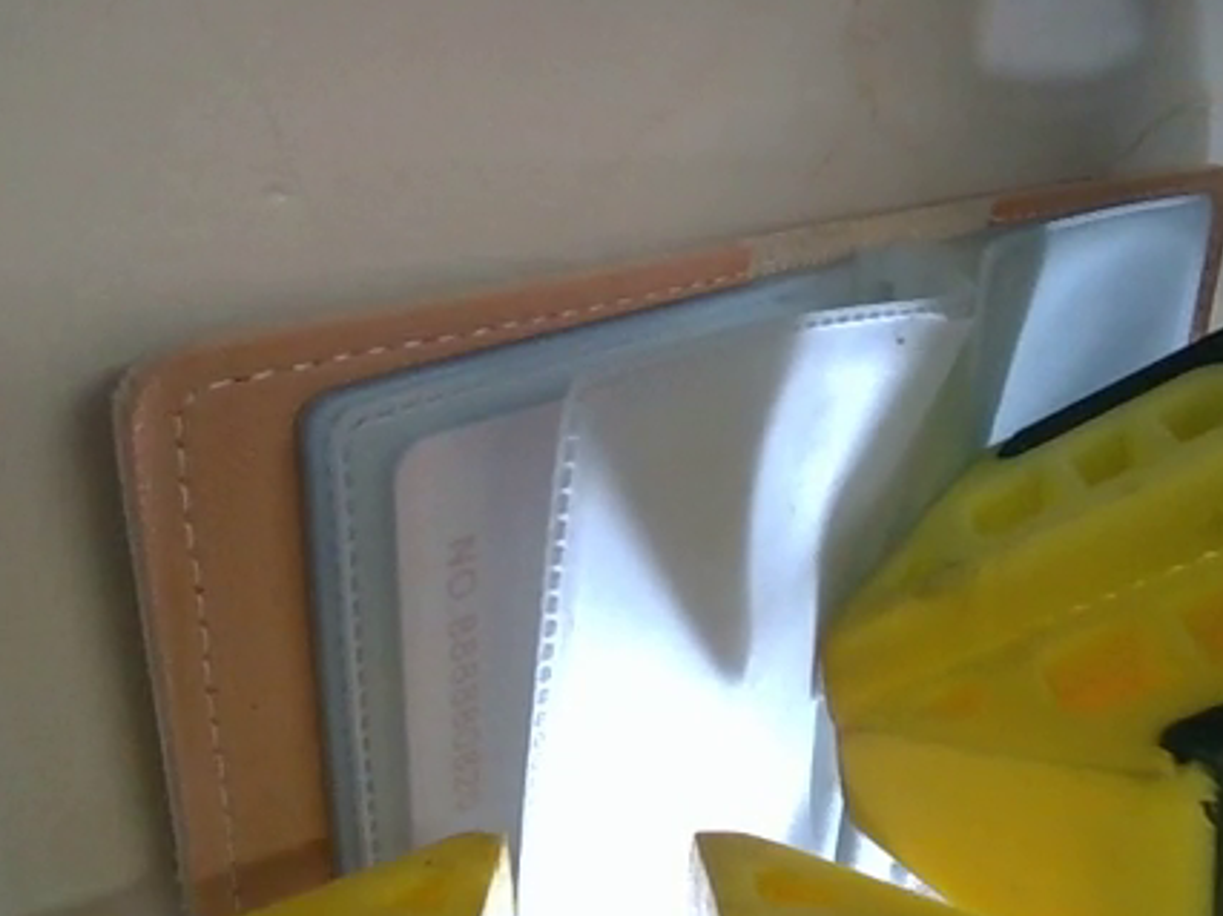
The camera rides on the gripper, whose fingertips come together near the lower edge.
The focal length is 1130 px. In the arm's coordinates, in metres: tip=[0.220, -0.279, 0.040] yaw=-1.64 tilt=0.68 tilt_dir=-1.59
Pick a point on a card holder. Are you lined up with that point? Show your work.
Card holder: at (222, 615)
Where the gripper would land, going straight down: (499, 799)
Offset right in the picture: about -0.021 m
Offset up in the picture: about 0.027 m
Picture right, in the arm's axes = (cos(yaw), sin(yaw)) = (cos(-1.64), sin(-1.64)) = (-0.069, -0.998)
Picture up, in the arm's axes = (-sin(yaw), cos(yaw)) = (0.998, -0.069)
Move = offset right * picture right + offset up * picture up = -0.021 * (-0.069, -0.998) + 0.027 * (0.998, -0.069) = (0.028, 0.019) m
New position = tip + move = (0.220, -0.279) + (0.028, 0.019) = (0.248, -0.260) m
Length of the move = sqrt(0.028^2 + 0.019^2) = 0.034 m
Lined up (within 0.02 m)? 0.034 >= 0.02, so no
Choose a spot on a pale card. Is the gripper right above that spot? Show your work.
Pale card: at (455, 644)
Where the gripper would land, going straight down: (499, 799)
Offset right in the picture: about -0.003 m
Offset up in the picture: about 0.019 m
Picture right, in the arm's axes = (cos(yaw), sin(yaw)) = (cos(-1.64), sin(-1.64)) = (-0.069, -0.998)
Picture up, in the arm's axes = (-sin(yaw), cos(yaw)) = (0.998, -0.069)
Move = offset right * picture right + offset up * picture up = -0.003 * (-0.069, -0.998) + 0.019 * (0.998, -0.069) = (0.019, 0.002) m
New position = tip + move = (0.220, -0.279) + (0.019, 0.002) = (0.239, -0.277) m
Length of the move = sqrt(0.019^2 + 0.002^2) = 0.019 m
Lined up (within 0.02 m)? 0.019 < 0.02, so yes
